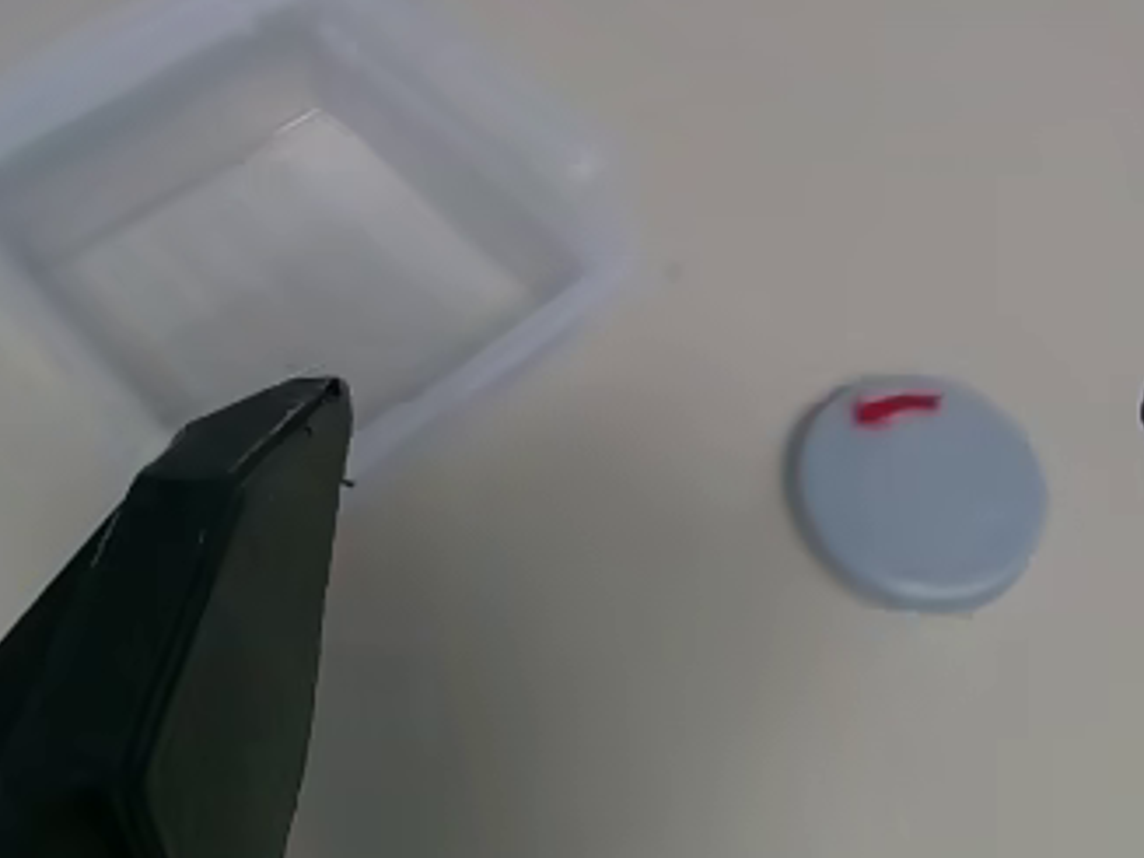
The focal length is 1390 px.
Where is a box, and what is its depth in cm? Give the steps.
Position in the image: (257, 208)
Opposite edges: (98, 364), (453, 36)
Size in the image = √((453 - 98)² + (364 - 36)²) = 483 px
Physical size ≈ 10.9 cm
Depth = focal length · physical size / size in the image = 1390 · 10.9 / 483 = 31.4 cm
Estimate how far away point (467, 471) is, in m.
0.280
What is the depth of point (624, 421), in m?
0.289
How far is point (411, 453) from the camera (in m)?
0.281
